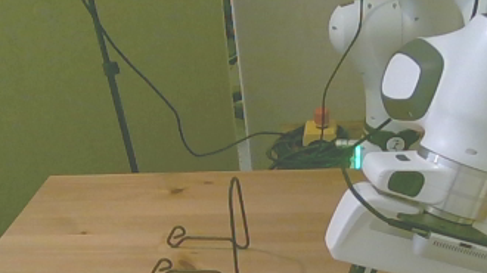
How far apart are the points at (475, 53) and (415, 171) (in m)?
0.113
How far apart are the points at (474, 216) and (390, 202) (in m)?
0.077
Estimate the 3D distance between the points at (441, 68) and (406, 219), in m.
0.142
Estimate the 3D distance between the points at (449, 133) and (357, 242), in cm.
13.0
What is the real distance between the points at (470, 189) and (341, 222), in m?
0.118
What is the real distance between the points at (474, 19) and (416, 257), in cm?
22.3
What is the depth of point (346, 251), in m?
0.542
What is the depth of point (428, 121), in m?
0.538
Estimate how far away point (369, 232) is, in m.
0.539
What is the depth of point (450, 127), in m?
0.508
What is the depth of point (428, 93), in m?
0.533
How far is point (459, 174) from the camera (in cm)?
50.6
